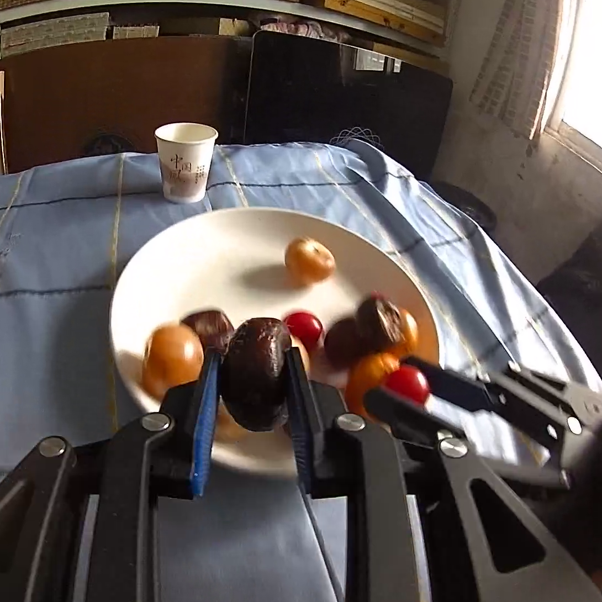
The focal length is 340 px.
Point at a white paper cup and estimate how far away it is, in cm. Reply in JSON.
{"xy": [184, 144], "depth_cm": 34.2}
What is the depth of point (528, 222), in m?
1.087
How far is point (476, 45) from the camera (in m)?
1.022
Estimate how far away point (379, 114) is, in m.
1.210
